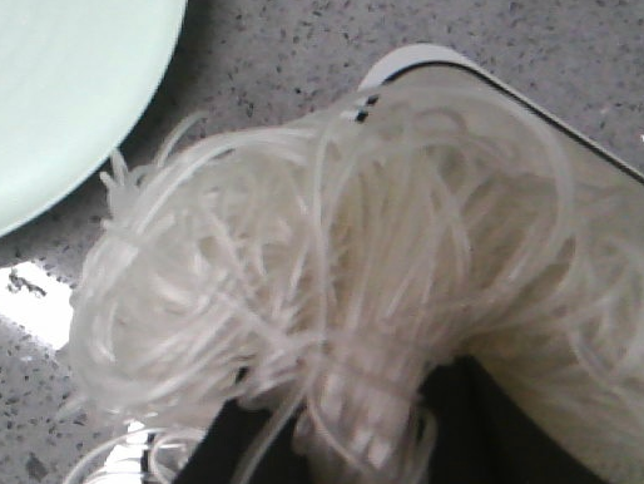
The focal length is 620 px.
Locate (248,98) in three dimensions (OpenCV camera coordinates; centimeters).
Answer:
(-2.3, -4.4, 19.1)

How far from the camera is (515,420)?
8.6 cm

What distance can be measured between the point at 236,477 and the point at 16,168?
0.14 m

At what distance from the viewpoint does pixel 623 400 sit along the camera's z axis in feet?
0.43

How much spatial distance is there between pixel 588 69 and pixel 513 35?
2.7 cm

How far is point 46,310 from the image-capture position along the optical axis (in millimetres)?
186

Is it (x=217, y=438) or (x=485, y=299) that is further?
(x=485, y=299)

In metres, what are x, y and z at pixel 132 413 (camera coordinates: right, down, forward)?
(-0.038, 0.034, 0.126)

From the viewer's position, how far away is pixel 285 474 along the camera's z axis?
8.2 cm

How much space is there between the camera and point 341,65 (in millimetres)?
194

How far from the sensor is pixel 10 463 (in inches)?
7.21

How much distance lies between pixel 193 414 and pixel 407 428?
44 millimetres

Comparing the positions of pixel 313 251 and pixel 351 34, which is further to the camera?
pixel 351 34

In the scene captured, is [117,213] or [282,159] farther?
[117,213]

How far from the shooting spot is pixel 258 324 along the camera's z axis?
4.34 inches

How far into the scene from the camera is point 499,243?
12.4 cm

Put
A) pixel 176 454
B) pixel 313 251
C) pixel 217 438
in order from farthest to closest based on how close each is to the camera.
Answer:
pixel 176 454 → pixel 313 251 → pixel 217 438

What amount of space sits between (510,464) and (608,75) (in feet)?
0.53

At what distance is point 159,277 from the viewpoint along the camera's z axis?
0.12m

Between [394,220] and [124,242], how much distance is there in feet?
0.18

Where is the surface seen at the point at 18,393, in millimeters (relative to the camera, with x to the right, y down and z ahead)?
(-88, 44, 185)

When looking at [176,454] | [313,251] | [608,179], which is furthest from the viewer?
[608,179]

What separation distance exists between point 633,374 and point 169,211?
10.6cm
